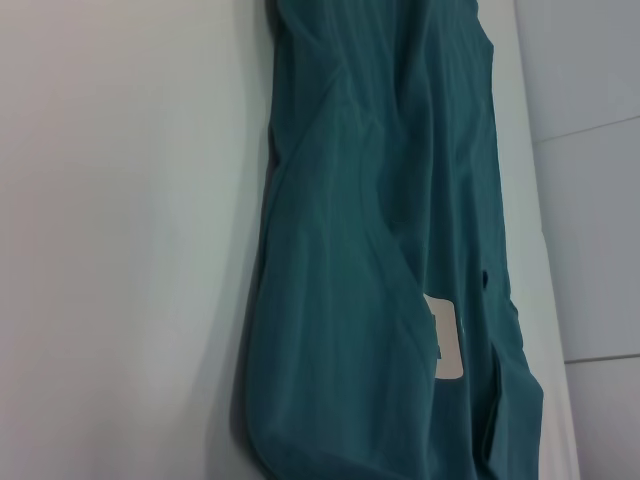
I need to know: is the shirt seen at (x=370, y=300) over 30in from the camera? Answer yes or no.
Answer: no
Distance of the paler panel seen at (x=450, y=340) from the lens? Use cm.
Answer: About 38.4cm.
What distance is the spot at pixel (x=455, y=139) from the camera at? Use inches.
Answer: I'd estimate 20.5in.
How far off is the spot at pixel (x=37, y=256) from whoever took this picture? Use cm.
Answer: Depth: 14.6cm.
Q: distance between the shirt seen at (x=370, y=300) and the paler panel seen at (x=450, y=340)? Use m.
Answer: That's roughly 0.108m.
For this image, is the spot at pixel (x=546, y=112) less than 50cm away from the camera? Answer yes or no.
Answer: no
